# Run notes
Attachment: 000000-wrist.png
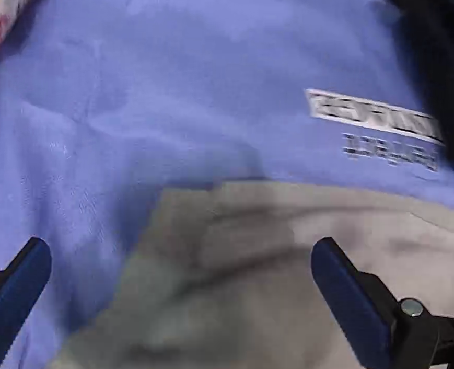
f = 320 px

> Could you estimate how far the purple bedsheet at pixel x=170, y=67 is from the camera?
Roughly 22.7 centimeters
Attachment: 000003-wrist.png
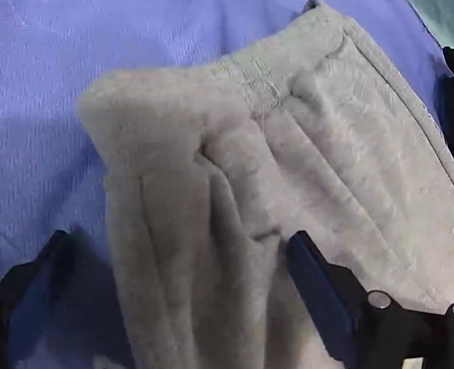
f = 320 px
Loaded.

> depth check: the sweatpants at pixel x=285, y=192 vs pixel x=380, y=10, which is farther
Pixel x=380, y=10
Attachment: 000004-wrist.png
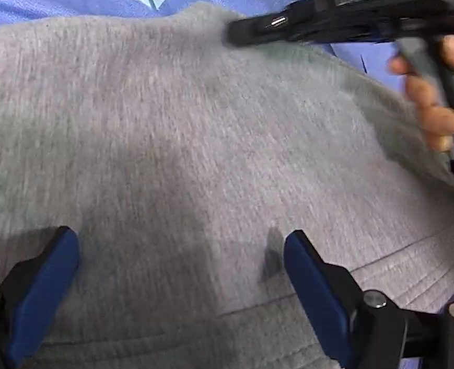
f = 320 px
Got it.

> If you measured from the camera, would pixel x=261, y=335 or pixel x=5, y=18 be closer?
Pixel x=261, y=335
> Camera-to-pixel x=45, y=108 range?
Roughly 10.7 centimeters
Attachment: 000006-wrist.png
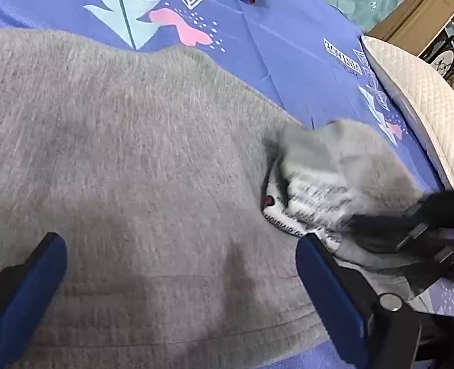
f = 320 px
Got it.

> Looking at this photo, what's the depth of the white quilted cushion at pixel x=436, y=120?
Roughly 69.9 centimeters
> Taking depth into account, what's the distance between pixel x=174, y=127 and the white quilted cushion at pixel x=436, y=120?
Roughly 77.3 centimeters
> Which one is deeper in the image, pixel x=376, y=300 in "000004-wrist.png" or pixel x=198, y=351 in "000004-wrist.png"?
Pixel x=198, y=351 in "000004-wrist.png"
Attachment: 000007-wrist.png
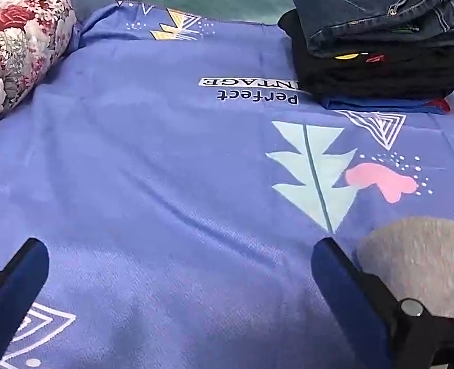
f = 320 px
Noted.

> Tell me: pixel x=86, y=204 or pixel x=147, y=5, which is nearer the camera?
Pixel x=86, y=204
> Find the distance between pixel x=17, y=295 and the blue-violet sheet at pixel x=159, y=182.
Roughly 21.8 centimeters
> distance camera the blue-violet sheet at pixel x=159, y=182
Roughly 29.4 centimeters
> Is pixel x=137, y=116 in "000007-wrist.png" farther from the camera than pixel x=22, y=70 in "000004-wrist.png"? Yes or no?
Yes
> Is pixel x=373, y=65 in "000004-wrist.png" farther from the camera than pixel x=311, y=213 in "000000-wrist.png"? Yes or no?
Yes
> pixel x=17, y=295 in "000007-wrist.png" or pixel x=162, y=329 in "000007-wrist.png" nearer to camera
Pixel x=17, y=295 in "000007-wrist.png"
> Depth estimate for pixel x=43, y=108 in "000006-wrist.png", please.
Roughly 13.5 centimeters
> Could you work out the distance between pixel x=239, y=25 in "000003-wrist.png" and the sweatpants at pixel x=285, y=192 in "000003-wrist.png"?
Roughly 12.5 centimeters
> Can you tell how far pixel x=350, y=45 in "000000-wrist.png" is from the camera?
Roughly 28.4 centimeters
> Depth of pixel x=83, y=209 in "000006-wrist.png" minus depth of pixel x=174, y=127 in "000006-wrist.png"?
Roughly -6.7 centimeters
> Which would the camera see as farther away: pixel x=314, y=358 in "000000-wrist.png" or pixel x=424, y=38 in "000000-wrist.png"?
Pixel x=424, y=38 in "000000-wrist.png"
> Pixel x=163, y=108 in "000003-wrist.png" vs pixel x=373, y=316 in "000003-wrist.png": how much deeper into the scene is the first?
Roughly 4.6 centimeters
